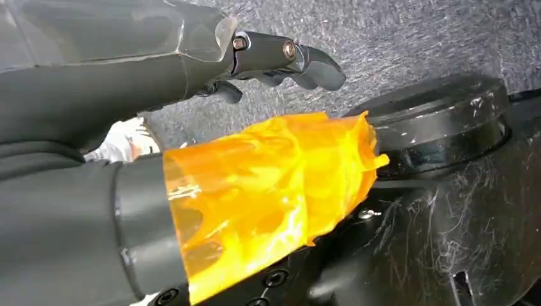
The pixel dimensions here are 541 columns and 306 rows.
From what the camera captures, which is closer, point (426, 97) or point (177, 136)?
point (426, 97)

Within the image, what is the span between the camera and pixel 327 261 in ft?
0.393

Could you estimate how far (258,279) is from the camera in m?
0.101

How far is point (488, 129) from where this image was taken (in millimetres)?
158

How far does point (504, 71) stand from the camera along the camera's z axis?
54.8cm

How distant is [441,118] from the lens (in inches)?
6.04

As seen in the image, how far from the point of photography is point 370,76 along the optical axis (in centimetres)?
68.0

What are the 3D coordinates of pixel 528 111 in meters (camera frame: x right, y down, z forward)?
(0.195, -0.033, 0.207)

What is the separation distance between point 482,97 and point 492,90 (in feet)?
0.035

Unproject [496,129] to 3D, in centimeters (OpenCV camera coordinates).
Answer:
(13.3, -1.5, 16.2)

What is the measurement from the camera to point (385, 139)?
0.549ft

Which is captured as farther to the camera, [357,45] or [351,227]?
[357,45]

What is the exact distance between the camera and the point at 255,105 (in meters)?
0.868

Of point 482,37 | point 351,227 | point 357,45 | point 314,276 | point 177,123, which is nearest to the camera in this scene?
point 314,276

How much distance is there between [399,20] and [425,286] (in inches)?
24.87

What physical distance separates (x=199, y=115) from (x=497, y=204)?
95.7 centimetres

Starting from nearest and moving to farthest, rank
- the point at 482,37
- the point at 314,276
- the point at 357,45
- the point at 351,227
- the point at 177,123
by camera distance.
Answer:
the point at 314,276, the point at 351,227, the point at 482,37, the point at 357,45, the point at 177,123

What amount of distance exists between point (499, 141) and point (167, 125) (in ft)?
3.635

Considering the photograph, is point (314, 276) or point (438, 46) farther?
point (438, 46)

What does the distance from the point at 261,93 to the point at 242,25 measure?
203 mm

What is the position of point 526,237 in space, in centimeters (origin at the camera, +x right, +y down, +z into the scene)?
(15.3, 5.1, 16.5)

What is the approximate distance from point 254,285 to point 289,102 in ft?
2.420

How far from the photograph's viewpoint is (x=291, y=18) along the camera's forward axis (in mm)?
731
